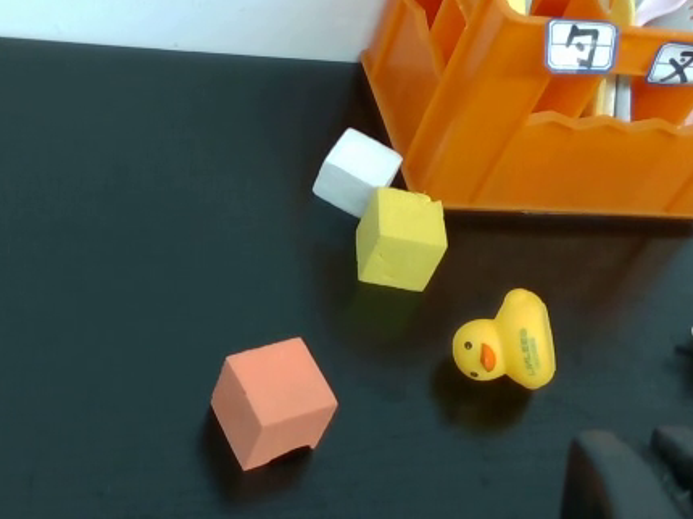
Question: Would a 11cm slot accommodate the orange block at 273,402 widthwise? Answer yes or no.
Answer: yes

Question: How much distance separates the camera from the orange block at 273,402 in centimetres?
Answer: 41.2cm

